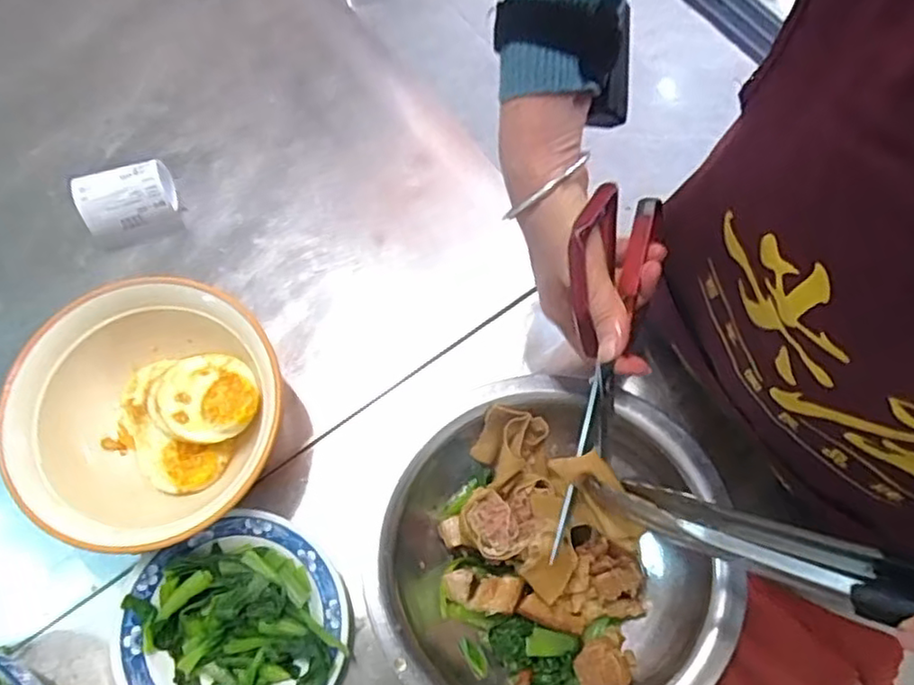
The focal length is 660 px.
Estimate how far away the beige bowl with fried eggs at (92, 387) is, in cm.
53.7
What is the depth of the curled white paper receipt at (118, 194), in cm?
61.2
